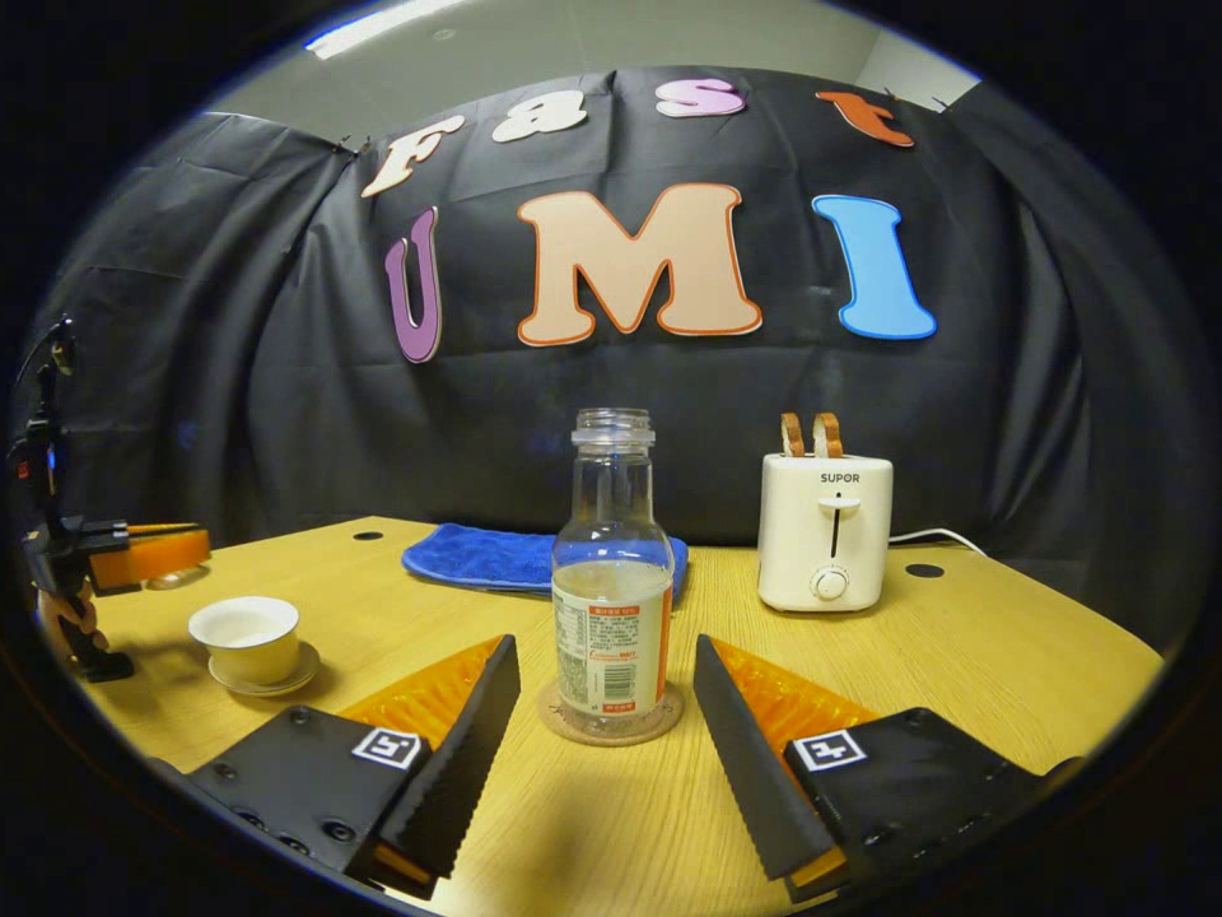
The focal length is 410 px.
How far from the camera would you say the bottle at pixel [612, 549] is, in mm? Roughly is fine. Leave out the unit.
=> 174
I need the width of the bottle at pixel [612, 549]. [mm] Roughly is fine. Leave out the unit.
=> 54
